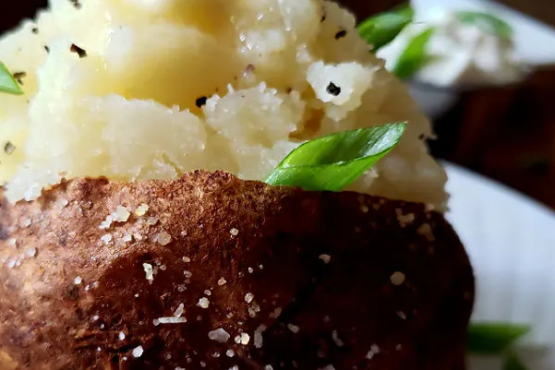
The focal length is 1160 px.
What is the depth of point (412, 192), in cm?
18.6
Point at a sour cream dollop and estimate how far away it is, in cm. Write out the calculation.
Location: (458, 52)
Endpoints: (380, 48), (526, 68)
Span in pixels = √((526 - 380)² + (68 - 48)²) = 147 px
Physical span ≈ 4.0 cm
Depth = focal length × physical span / span in pixels = 1160 × 4.0 / 147 = 31.6 cm
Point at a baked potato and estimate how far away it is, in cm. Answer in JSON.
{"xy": [190, 261], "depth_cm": 17.2}
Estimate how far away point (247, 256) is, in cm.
17.2
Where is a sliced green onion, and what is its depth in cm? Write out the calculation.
Location: (335, 158)
Endpoints: (267, 182), (404, 130)
Span in pixels = √((404 - 267)² + (182 - 130)²) = 147 px
Physical span ≈ 2.2 cm
Depth = focal length × physical span / span in pixels = 1160 × 2.2 / 147 = 17.4 cm
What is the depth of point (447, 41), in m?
0.32
